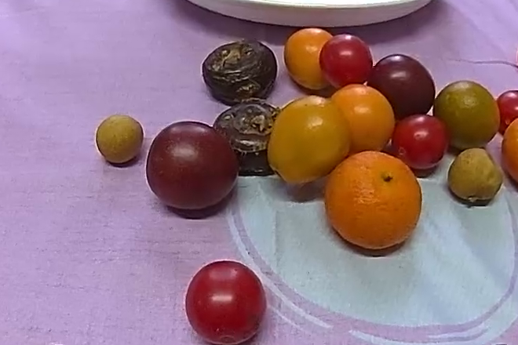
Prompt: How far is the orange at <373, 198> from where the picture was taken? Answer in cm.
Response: 20 cm

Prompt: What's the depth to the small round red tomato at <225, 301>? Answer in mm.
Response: 173 mm

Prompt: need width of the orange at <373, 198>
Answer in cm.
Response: 4 cm

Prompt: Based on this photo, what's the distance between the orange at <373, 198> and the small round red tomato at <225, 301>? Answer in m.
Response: 0.07 m

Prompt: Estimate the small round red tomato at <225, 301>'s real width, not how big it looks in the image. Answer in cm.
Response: 3 cm

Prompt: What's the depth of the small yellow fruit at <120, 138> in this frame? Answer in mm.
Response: 232 mm

